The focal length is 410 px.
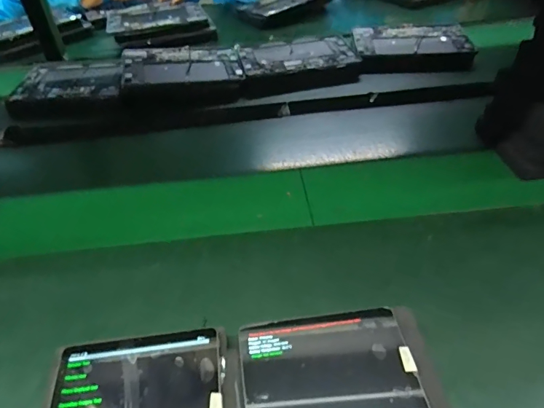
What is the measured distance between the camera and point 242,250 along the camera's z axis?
553 mm

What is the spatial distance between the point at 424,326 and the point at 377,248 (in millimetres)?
116

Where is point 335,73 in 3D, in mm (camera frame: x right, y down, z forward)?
(134, -279, 887)

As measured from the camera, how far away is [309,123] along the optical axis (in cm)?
82.5

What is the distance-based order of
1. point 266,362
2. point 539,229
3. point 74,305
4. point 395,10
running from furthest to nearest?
point 395,10, point 539,229, point 74,305, point 266,362

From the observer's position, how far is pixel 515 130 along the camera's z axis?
2.135 feet

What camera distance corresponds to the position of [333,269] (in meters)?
0.528

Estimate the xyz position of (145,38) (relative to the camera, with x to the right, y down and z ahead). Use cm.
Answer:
(-32.1, -41.9, 102.6)

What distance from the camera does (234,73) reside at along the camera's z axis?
0.880m

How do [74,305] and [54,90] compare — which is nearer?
[74,305]

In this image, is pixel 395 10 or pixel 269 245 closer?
pixel 269 245

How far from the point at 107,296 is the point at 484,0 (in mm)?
1276

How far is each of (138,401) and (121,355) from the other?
5.6 cm

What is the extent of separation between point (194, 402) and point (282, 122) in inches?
22.74

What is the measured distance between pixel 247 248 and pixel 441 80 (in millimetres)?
623

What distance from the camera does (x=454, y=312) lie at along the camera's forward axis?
470mm

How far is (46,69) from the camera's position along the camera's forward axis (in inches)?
37.21

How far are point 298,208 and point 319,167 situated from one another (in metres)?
0.109

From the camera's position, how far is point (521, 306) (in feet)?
1.575

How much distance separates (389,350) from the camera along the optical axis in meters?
0.415

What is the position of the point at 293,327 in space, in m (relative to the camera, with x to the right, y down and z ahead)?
(0.023, 0.132, 0.440)

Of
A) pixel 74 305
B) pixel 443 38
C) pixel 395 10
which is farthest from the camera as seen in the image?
pixel 395 10

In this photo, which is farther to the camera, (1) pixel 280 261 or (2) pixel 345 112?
(2) pixel 345 112
